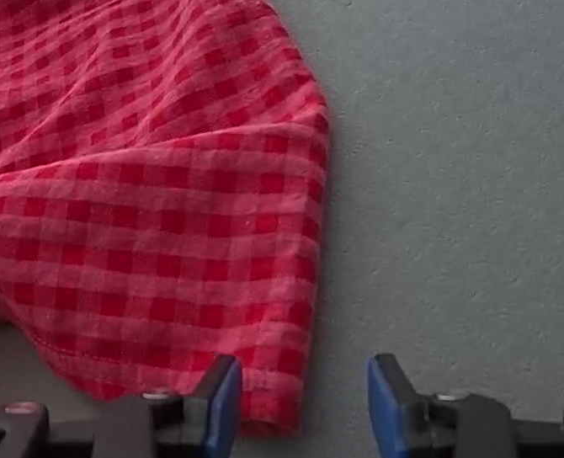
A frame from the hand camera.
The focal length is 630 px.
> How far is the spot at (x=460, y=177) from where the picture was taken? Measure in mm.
211
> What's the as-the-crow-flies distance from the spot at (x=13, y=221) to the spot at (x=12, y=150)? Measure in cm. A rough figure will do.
10
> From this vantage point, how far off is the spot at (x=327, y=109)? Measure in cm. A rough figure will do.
24
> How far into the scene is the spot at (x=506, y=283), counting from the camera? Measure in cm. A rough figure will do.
19
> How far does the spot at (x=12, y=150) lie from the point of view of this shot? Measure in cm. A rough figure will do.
28
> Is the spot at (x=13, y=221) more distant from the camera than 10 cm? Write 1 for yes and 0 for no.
1
